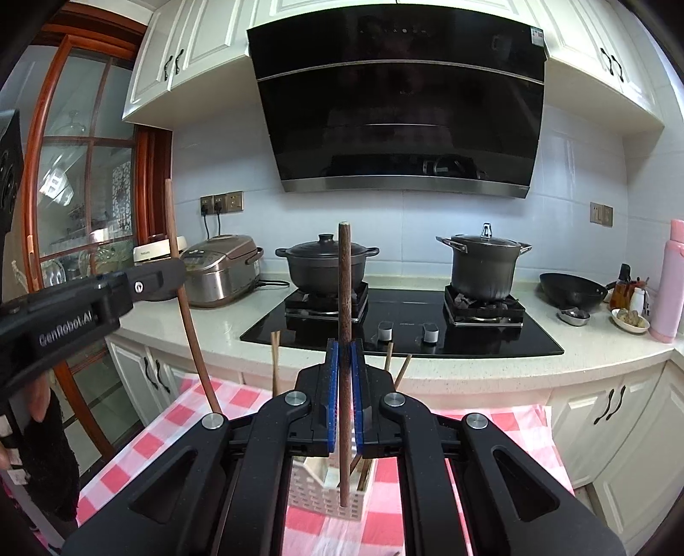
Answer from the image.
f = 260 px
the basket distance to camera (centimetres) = 24.2
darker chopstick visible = Yes.
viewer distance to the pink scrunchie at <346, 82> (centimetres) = No pink scrunchie in this image.
